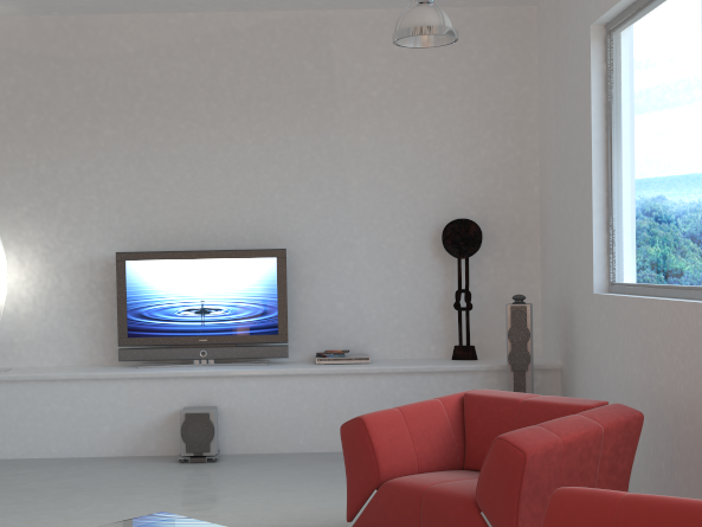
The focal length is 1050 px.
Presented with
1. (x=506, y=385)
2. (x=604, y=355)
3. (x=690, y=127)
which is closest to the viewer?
(x=690, y=127)

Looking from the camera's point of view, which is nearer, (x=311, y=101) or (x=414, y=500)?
(x=414, y=500)

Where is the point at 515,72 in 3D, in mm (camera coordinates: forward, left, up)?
(8693, -1333, 1548)

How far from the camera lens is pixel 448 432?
543 centimetres

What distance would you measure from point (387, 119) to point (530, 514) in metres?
4.73

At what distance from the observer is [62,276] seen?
27.8 ft

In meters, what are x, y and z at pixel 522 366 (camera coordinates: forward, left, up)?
(7.72, -1.25, -0.75)

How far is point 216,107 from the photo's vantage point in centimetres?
855

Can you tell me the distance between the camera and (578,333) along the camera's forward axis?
7.59 m

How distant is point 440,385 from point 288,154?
225 cm

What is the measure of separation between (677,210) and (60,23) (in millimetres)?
5132

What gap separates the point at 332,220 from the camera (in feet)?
28.2

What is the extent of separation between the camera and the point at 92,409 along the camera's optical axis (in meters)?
7.89

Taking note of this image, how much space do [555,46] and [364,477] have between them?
431 cm

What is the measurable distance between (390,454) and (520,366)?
2819mm

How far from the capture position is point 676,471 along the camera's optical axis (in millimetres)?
5701

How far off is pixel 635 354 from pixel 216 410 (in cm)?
305

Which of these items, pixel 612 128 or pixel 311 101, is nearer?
pixel 612 128

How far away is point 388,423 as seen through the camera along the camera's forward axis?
520 cm

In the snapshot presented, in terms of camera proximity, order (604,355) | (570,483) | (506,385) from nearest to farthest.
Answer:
(570,483) < (604,355) < (506,385)

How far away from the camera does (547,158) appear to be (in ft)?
27.6

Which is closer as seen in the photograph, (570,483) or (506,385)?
(570,483)

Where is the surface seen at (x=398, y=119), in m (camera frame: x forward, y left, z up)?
(8.64, -0.38, 1.17)
